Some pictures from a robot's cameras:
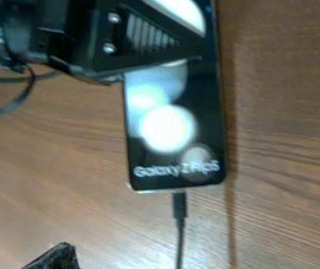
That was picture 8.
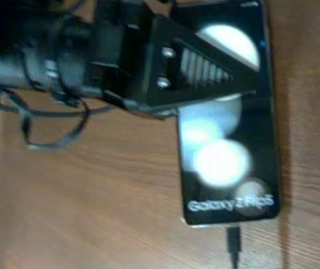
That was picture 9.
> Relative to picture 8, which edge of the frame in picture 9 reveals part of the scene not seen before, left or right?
left
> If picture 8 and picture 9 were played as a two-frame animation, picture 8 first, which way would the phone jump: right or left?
right
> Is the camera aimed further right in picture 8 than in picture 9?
yes
